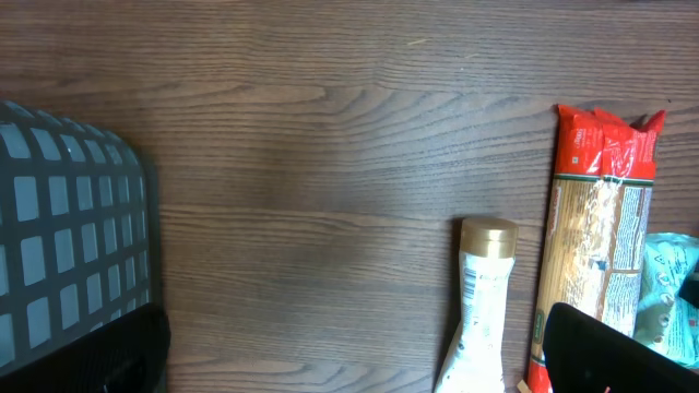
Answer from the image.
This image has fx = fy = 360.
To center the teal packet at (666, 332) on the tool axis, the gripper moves 290 mm to the right and 181 mm down.
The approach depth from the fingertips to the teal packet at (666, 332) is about 165 mm.
